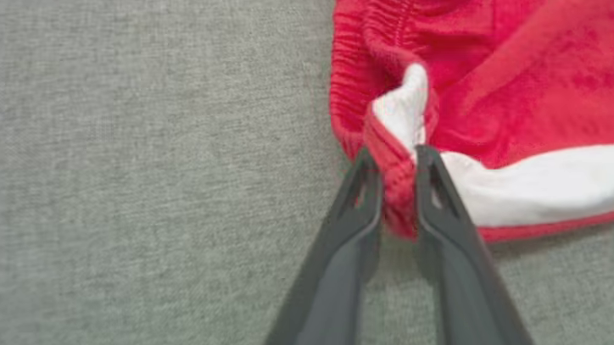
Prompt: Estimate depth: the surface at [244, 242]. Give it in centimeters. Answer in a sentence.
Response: From the viewpoint of this photo, the surface at [244, 242] is 12.3 centimeters away.

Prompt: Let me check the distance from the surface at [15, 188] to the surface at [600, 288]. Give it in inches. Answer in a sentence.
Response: The direct distance between the surface at [15, 188] and the surface at [600, 288] works out to 6.9 inches.

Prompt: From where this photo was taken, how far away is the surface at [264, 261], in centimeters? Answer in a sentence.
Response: The surface at [264, 261] lies at roughly 12.2 centimeters from the camera.

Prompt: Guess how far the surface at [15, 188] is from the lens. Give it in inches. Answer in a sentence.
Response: Relative to the camera, the surface at [15, 188] sits at a depth of 5.1 inches.

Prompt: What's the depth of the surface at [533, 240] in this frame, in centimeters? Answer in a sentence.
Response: Relative to the camera, the surface at [533, 240] sits at a depth of 12.3 centimeters.

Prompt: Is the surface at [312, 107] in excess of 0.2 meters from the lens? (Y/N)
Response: N

